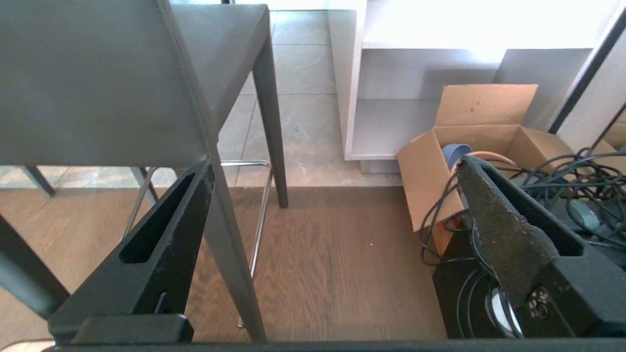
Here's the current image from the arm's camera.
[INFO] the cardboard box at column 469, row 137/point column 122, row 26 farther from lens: the cardboard box at column 469, row 137
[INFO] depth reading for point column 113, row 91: 25.3 cm
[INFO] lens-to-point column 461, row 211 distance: 61.1 cm
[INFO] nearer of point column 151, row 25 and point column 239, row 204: point column 151, row 25
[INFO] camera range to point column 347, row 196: 94.4 cm
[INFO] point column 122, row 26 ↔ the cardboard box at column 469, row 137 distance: 84.7 cm
